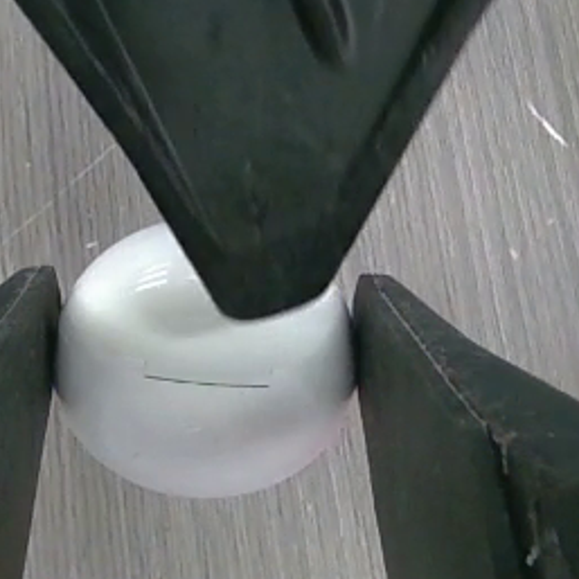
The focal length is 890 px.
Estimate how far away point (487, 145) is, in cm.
35.7
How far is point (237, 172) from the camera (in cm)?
9.3
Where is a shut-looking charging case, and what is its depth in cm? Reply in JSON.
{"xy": [185, 435], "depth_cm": 13.7}
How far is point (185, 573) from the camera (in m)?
0.272
